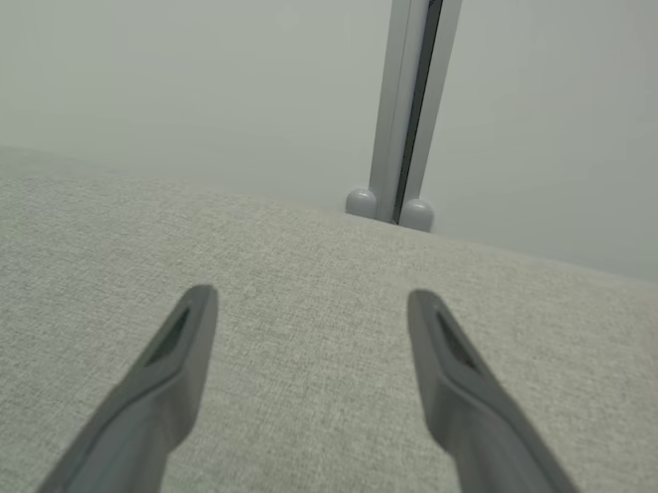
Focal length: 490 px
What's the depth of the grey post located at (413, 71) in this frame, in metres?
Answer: The grey post located at (413, 71) sits about 0.525 metres away.
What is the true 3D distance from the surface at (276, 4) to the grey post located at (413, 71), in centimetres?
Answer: They're about 16.3 centimetres apart.
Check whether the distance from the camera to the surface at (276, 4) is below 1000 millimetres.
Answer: yes
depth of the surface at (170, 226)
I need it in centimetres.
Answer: 28.3 centimetres.
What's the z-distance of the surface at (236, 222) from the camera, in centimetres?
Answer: 29.8 centimetres from the camera.
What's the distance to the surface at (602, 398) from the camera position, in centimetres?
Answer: Roughly 19.3 centimetres from the viewpoint.
